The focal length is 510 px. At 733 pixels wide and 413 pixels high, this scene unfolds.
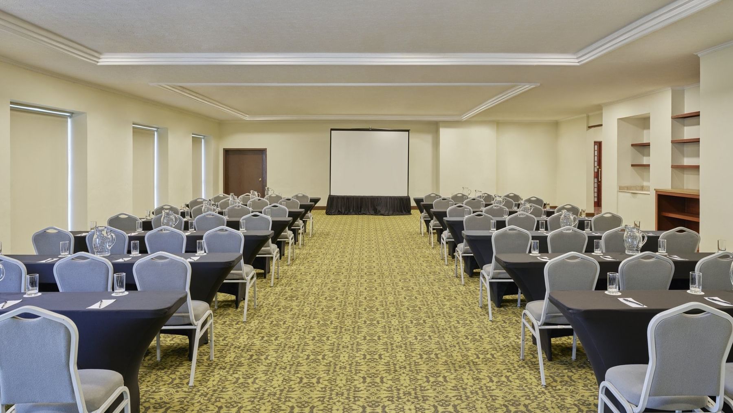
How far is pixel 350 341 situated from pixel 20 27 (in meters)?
5.52

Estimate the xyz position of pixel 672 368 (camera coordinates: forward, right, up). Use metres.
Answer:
(2.45, 1.46, -0.77)

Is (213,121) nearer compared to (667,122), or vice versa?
(667,122)

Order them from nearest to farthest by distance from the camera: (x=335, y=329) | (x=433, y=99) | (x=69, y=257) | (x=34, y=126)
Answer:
1. (x=69, y=257)
2. (x=335, y=329)
3. (x=34, y=126)
4. (x=433, y=99)

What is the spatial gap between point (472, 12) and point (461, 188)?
1264cm

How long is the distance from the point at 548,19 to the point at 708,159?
11.5ft

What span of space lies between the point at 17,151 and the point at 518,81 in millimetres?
9029

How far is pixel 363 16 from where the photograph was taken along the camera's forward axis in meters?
6.06

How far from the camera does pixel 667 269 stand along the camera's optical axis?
154 inches

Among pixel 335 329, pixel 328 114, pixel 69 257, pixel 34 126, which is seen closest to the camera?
pixel 69 257

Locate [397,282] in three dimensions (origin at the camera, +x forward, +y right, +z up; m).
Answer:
(7.18, 0.43, -1.06)

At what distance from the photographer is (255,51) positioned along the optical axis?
7.89 metres

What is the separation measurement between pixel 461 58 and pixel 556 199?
12.4 m

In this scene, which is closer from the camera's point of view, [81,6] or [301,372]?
[301,372]

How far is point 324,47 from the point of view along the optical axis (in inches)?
298

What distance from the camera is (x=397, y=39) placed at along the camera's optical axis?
7.11 meters

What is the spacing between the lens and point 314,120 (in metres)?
18.9

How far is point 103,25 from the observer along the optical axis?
648cm

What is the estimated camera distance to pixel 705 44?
23.4ft

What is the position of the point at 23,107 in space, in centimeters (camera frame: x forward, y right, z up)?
(866, -579, 167)

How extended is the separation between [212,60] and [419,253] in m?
4.87

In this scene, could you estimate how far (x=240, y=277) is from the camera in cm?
550
